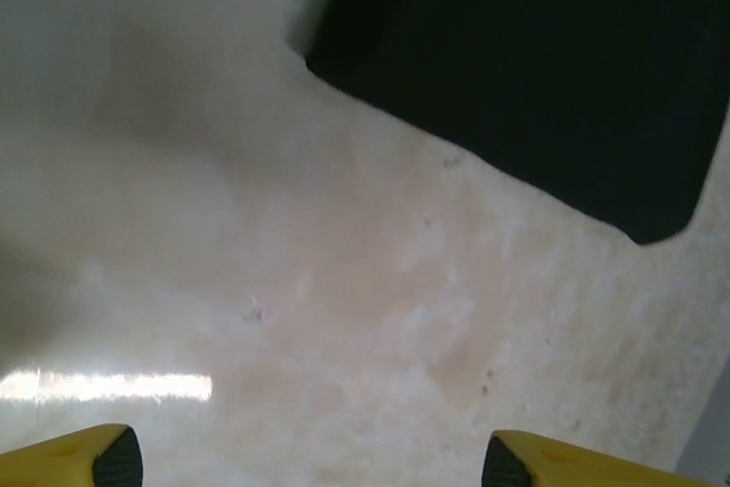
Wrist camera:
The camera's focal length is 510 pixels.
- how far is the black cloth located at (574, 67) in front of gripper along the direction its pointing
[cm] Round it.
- ~13cm
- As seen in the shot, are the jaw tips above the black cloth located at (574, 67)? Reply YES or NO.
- NO
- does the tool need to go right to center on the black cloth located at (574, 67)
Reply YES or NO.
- YES
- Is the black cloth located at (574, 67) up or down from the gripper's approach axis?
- up
